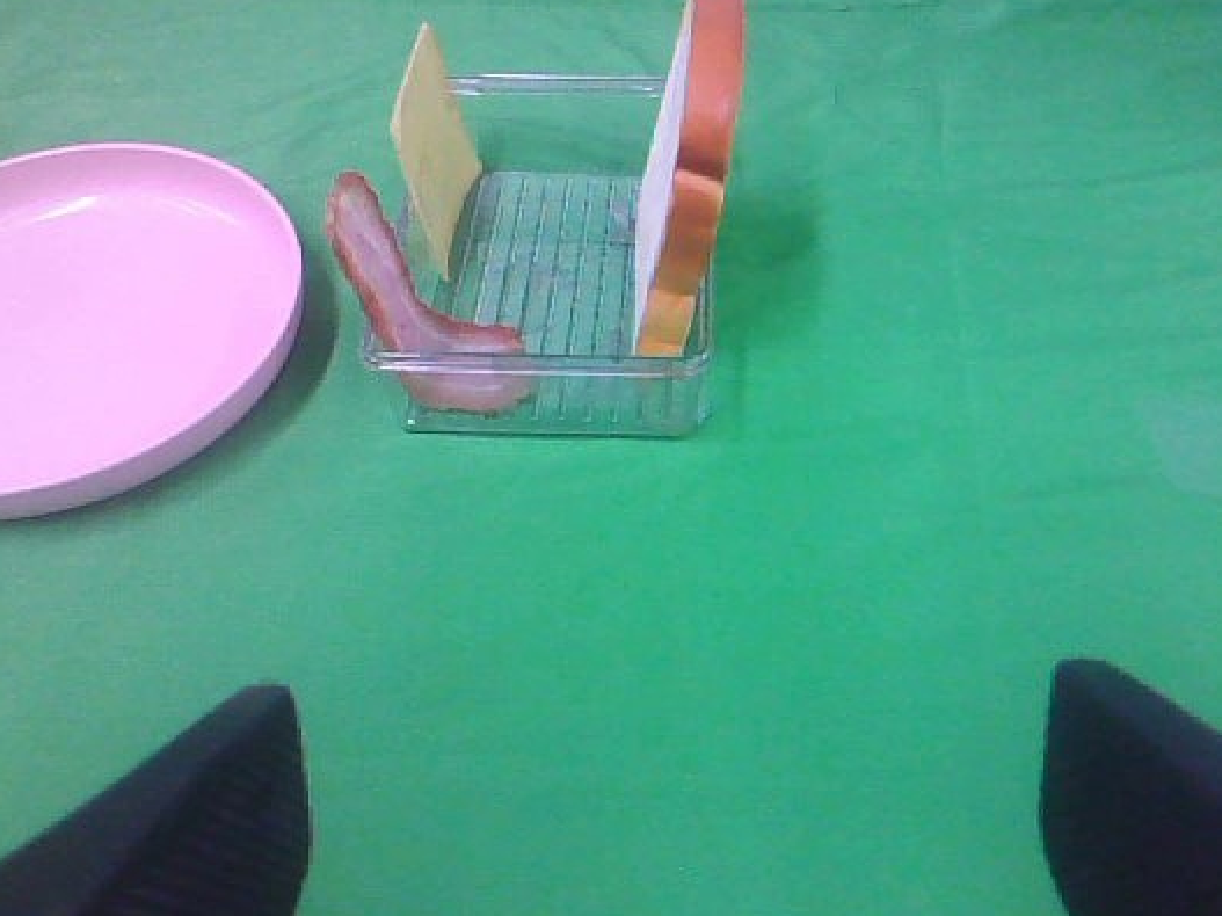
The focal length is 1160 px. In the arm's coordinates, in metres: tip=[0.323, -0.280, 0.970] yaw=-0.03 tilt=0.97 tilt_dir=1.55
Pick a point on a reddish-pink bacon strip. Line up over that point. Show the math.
Reddish-pink bacon strip: at (406, 325)
Going straight down, the gripper lands: below the image
Gap right in the image ≈ -0.095 m
Gap up in the image ≈ 0.253 m
Image right, in the arm's axes = (cos(yaw), sin(yaw)) = (cos(-0.03), sin(-0.03)) = (1.000, -0.030)
Image up, in the arm's axes = (-sin(yaw), cos(yaw)) = (0.030, 1.000)
Move = gap right * image right + gap up * image up = -0.095 * (1.000, -0.030) + 0.253 * (0.030, 1.000) = (-0.087, 0.256) m
Goal = tip + move = (0.323, -0.280) + (-0.087, 0.256) = (0.236, -0.024) m
Distance to move = sqrt((-0.087)^2 + 0.256^2) = 0.270 m
Lined up before moving (within 0.02 m)? 0.270 >= 0.02, so no
